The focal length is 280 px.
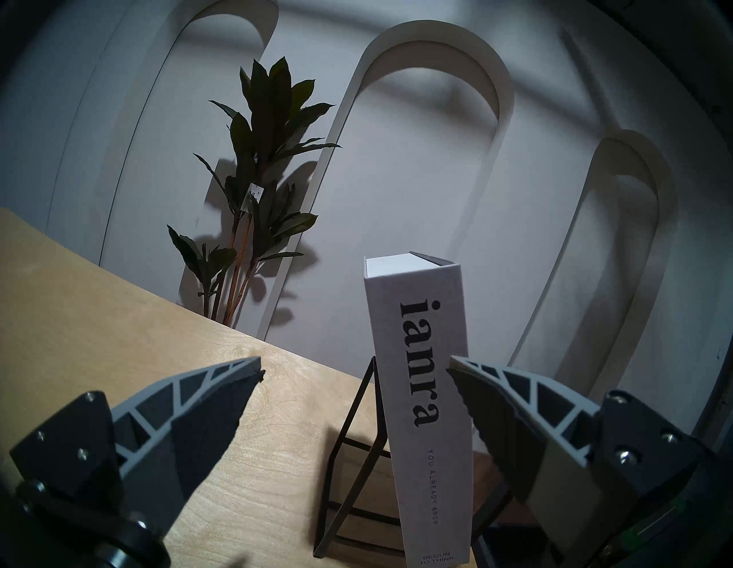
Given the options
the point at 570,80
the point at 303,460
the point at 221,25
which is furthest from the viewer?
the point at 221,25

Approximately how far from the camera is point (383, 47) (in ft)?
4.386

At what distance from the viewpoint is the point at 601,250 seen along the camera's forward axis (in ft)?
4.917

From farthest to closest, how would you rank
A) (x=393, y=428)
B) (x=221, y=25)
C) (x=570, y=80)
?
(x=221, y=25)
(x=570, y=80)
(x=393, y=428)

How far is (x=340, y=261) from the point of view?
1566 millimetres

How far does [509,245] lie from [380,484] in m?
1.330

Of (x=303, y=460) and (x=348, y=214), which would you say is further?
(x=348, y=214)

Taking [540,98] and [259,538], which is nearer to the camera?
[259,538]

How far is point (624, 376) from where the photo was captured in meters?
1.382

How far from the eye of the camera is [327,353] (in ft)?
5.370

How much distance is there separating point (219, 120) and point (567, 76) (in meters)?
1.940

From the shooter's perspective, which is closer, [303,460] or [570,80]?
[303,460]

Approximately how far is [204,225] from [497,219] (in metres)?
1.471

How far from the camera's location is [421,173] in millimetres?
1480

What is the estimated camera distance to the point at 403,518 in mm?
155

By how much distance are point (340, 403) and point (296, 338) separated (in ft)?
4.225

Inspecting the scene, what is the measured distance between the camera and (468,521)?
0.504ft

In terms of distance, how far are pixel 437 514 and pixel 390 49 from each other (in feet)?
6.254

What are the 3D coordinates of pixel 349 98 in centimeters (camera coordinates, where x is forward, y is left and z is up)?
(135.0, 6.4, 94.5)

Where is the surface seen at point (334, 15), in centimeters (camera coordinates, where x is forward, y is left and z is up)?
(120.0, 14.1, 136.1)

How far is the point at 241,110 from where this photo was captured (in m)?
1.428

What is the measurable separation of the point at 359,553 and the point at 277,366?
0.958 feet

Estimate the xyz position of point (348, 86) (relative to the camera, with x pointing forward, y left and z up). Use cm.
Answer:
(125.6, 6.7, 94.7)
